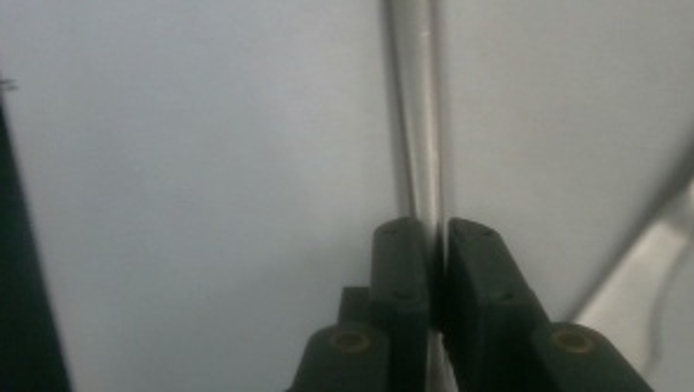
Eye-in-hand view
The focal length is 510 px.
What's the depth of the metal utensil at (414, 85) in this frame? The metal utensil at (414, 85) sits about 12 cm away.
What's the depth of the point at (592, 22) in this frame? The point at (592, 22) sits about 12 cm away.
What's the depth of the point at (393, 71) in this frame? The point at (393, 71) sits about 12 cm away.
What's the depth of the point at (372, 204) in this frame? The point at (372, 204) sits about 12 cm away.
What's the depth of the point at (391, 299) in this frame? The point at (391, 299) sits about 7 cm away.
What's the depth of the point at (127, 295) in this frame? The point at (127, 295) sits about 12 cm away.
